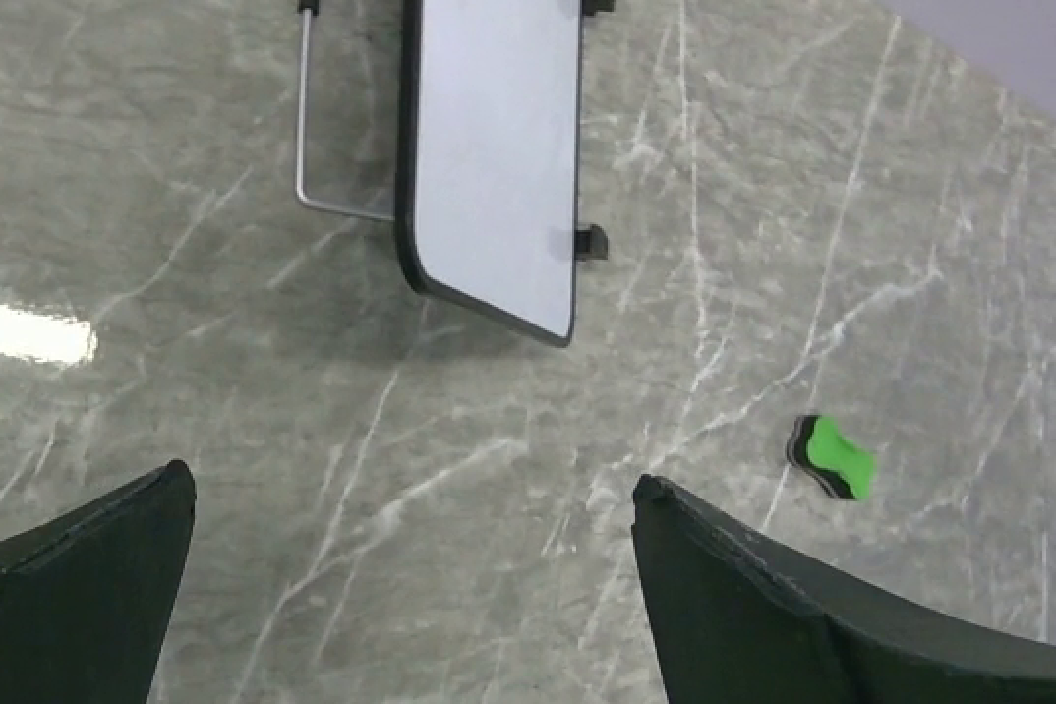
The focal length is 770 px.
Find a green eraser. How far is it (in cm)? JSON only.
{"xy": [819, 447], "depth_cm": 53.1}
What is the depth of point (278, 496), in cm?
37.1
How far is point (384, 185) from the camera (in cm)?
39.9
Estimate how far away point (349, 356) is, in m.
0.389
